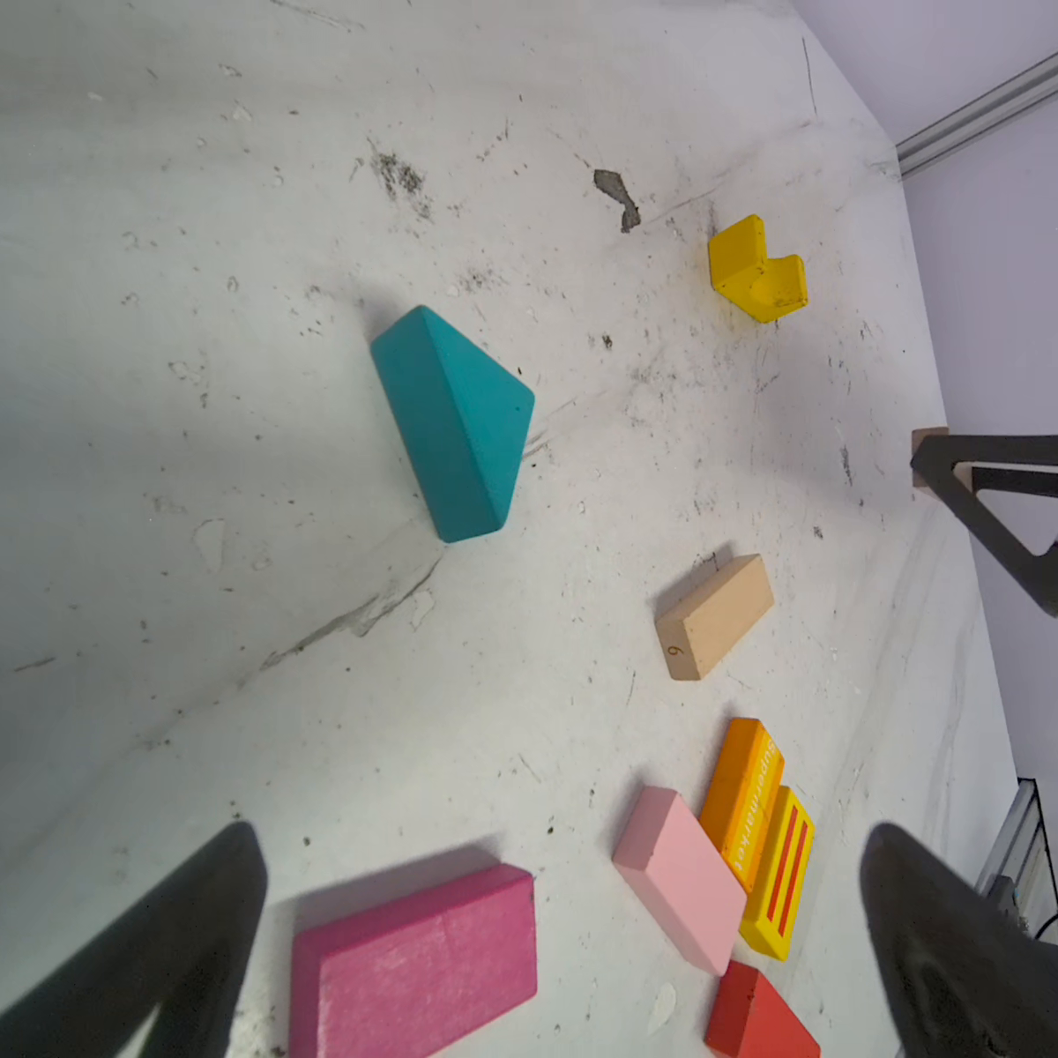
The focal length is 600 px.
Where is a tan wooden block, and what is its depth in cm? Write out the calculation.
Location: (698, 629)
Endpoints: (695, 590), (737, 643)
Size in pixels = sqrt((737 - 695)^2 + (643 - 590)^2) = 68 px
Physical size: about 3.0 cm
Distance = focal length * physical size / size in pixels = 600 * 3.0 / 68 = 26.5 cm
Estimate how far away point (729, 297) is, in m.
0.335
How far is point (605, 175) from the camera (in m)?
0.272
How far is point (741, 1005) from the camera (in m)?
0.228
